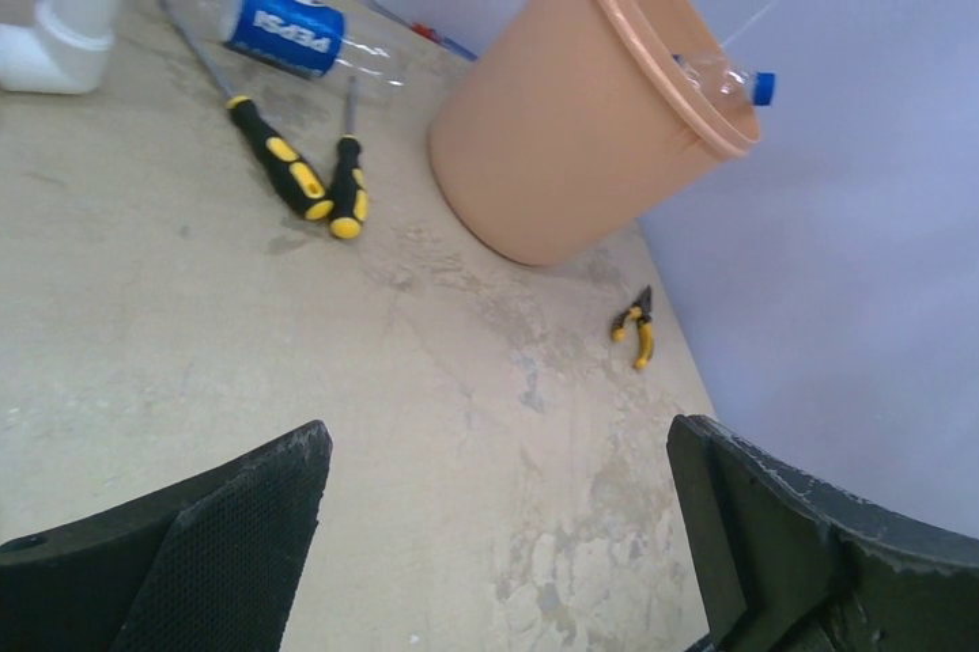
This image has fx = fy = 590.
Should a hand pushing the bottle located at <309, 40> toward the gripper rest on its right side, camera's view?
no

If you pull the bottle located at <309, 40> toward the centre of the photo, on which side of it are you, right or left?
right

